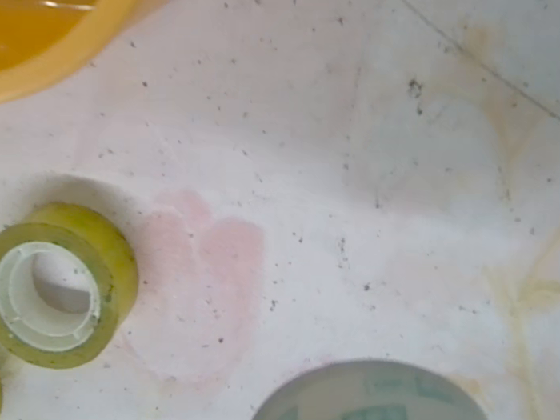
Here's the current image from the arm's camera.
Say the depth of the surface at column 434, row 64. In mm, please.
158 millimetres
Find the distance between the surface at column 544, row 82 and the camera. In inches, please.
6 inches
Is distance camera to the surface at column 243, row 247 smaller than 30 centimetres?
Yes
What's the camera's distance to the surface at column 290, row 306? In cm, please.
19 centimetres
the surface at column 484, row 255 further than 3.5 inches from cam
Yes
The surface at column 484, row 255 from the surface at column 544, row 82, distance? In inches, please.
2 inches
